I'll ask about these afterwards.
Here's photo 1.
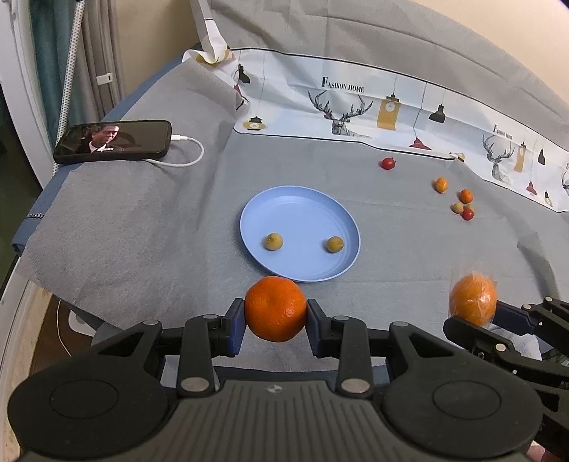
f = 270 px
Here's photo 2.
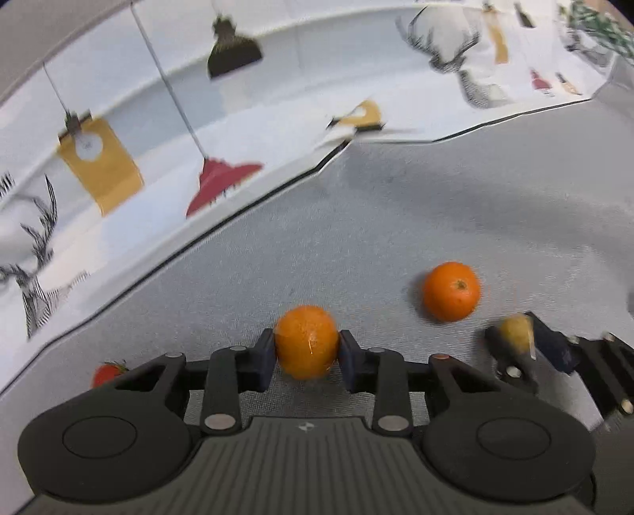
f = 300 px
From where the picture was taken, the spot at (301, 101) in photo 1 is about 69.8 cm away.
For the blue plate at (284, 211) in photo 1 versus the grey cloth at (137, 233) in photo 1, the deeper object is the blue plate.
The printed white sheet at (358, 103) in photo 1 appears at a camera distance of 70.2 cm.
